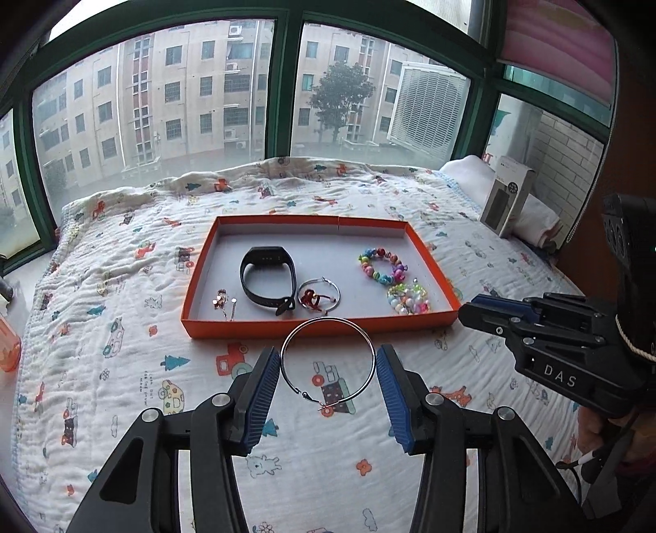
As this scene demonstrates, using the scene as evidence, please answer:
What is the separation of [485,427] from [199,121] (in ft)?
1.94

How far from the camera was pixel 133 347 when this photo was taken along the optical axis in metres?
0.20

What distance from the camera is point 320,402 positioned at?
0.665 feet

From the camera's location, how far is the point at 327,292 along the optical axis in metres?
0.30

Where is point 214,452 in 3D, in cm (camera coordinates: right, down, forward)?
(-3.1, 4.6, 5.3)

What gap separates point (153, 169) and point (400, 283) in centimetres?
53.7

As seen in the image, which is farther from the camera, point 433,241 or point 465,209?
point 465,209

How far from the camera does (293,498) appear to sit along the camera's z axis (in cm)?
13.7

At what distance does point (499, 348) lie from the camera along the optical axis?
259 mm

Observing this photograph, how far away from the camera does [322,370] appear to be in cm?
22.6

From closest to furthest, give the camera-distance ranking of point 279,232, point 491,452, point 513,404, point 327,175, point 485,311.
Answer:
1. point 491,452
2. point 485,311
3. point 513,404
4. point 279,232
5. point 327,175

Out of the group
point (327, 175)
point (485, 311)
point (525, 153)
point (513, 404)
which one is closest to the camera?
point (485, 311)

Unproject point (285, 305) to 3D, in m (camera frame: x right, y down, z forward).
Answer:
(-0.044, 0.021, 0.256)

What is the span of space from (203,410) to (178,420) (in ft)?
0.04

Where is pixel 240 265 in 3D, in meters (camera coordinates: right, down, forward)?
(-0.103, -0.024, 0.284)

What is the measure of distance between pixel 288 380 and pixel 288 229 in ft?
0.77

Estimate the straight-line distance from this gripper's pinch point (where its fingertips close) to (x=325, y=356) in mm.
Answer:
112

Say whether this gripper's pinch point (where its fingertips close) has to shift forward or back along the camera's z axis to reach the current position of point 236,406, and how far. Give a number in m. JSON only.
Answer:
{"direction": "back", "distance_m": 0.057}

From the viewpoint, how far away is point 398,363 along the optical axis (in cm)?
10.2

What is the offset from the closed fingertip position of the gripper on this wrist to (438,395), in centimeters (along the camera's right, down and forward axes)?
(4.0, 0.5, -5.3)

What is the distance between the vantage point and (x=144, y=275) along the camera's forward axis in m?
0.28

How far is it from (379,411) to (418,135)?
28.93 inches

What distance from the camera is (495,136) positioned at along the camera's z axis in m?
0.74

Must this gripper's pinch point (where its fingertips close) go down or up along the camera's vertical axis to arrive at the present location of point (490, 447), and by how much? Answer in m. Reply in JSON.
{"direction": "down", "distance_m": 0.019}

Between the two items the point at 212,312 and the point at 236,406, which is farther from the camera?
the point at 212,312

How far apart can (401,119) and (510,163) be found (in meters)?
0.33

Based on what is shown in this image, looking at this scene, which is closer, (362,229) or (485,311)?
(485,311)
